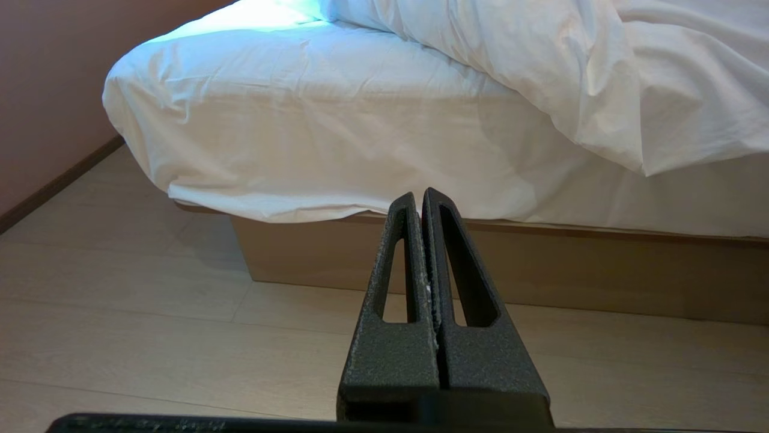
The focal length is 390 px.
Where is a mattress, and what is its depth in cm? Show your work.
Pixel: (289, 116)
Opposite edges: (110, 71), (745, 236)
Size in pixels = √((745 - 110)² + (236 - 71)²) = 656 px
Real size ≈ 111.3 cm
Depth = focal length × real size / size in pixels = 390 × 111.3 / 656 = 66.2 cm
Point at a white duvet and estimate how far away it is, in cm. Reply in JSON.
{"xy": [641, 73], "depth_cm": 47.8}
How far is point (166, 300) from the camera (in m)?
0.97
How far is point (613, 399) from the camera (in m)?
0.75
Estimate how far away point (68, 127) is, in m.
1.40
